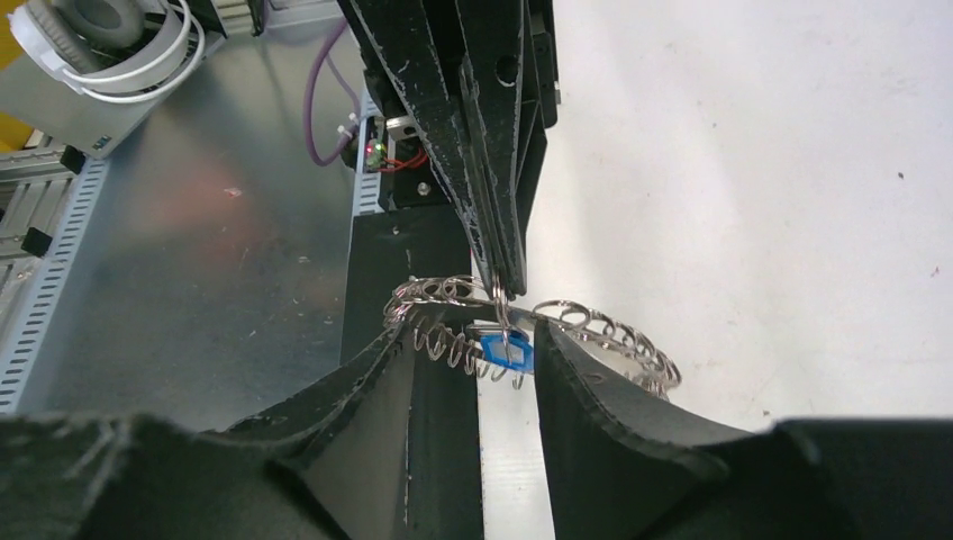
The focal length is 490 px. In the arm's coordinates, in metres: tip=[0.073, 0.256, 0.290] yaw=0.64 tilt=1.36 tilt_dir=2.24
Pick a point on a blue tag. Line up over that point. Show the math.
Blue tag: at (520, 349)
Where the gripper would land: (524, 452)
Gap right in the picture ≈ 0.012 m
Gap up in the picture ≈ 0.011 m
Picture right, in the arm's axes = (cos(yaw), sin(yaw)) = (cos(0.64), sin(0.64)) = (0.802, 0.597)
Picture up, in the arm's axes = (-sin(yaw), cos(yaw)) = (-0.597, 0.802)
Move = gap right * picture right + gap up * picture up = 0.012 * (0.802, 0.597) + 0.011 * (-0.597, 0.802) = (0.003, 0.016) m
Goal = tip + move = (0.073, 0.256) + (0.003, 0.016) = (0.076, 0.272) m
Distance to move = sqrt(0.003^2 + 0.016^2) = 0.016 m
Lined up already (within 0.02 m)? 0.016 < 0.02, so yes
